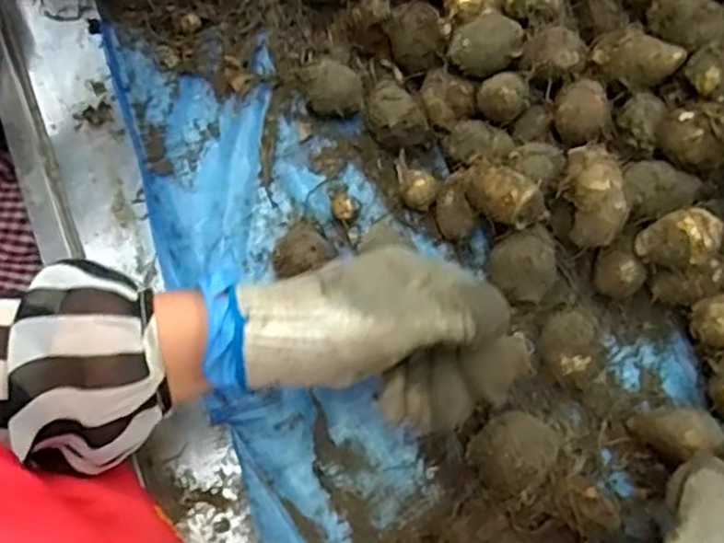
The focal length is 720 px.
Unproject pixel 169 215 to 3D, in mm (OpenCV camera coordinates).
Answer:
(-137, -40, 515)

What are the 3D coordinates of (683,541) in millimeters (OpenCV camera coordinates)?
(146, 122, 327)

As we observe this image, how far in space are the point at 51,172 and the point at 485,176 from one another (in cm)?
30.6

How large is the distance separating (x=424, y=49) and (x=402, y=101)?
0.150 ft

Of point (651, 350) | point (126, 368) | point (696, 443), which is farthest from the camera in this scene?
point (651, 350)

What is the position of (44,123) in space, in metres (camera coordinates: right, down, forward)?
(-0.239, -0.111, 0.543)

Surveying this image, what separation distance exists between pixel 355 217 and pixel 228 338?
0.584ft

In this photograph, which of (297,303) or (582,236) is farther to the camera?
(582,236)

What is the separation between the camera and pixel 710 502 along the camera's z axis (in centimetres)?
34.0

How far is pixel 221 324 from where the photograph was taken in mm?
352

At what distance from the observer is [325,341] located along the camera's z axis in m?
0.355

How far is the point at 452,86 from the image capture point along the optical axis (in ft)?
1.632

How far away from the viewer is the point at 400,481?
45.0cm

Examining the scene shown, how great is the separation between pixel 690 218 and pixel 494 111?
0.468 ft

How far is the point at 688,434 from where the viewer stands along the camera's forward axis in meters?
0.429

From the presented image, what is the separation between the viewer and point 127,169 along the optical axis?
524mm

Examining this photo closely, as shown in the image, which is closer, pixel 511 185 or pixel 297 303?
pixel 297 303

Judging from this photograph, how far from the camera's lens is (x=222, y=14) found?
0.560 meters

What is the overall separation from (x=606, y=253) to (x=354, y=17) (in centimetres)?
25.5

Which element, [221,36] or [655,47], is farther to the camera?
[221,36]

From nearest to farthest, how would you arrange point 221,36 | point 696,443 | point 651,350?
point 696,443 → point 651,350 → point 221,36

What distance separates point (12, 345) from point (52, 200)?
0.641ft

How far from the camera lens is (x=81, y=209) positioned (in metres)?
0.520
